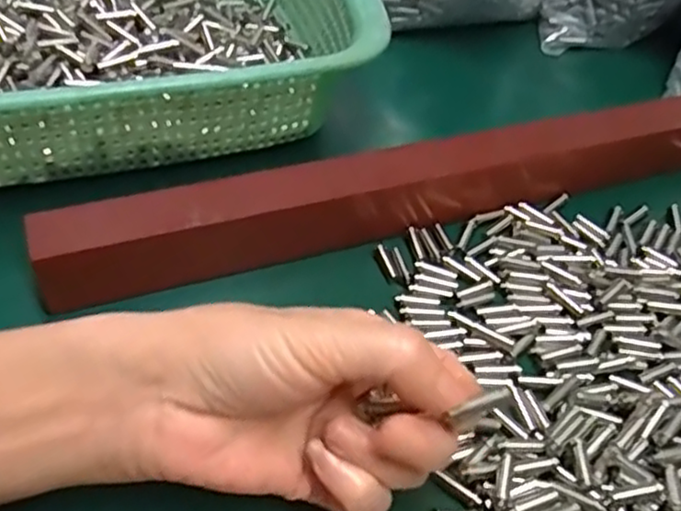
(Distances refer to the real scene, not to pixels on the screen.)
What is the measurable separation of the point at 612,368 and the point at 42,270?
243mm

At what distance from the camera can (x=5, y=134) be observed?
0.308 metres

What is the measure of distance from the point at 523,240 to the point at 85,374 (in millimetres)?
225

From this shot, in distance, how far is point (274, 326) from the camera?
208 millimetres

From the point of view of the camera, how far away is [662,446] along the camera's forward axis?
0.909ft

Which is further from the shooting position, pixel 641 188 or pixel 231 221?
pixel 641 188

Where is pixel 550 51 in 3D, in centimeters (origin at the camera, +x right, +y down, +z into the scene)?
(14.8, -14.4, 48.7)

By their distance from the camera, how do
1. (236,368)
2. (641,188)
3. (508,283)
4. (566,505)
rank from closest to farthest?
(236,368) < (566,505) < (508,283) < (641,188)

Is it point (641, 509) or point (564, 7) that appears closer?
point (641, 509)

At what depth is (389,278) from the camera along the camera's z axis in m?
0.333

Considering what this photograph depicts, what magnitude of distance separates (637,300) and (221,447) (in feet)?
0.720

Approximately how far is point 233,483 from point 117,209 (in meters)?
0.134

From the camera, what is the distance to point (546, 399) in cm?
29.4

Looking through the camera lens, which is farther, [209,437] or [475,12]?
[475,12]

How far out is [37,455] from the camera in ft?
0.707

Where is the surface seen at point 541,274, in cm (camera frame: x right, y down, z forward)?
(9.8, 0.9, 33.6)

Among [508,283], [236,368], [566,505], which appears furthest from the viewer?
[508,283]

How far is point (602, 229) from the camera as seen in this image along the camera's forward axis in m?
0.368

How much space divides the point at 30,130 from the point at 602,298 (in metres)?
0.274

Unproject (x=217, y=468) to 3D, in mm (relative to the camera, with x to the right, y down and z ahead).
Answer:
(-38, 66, 216)

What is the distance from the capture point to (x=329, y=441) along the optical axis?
0.218 metres

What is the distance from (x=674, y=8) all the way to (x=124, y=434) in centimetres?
45.2

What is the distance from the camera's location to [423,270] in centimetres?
33.5
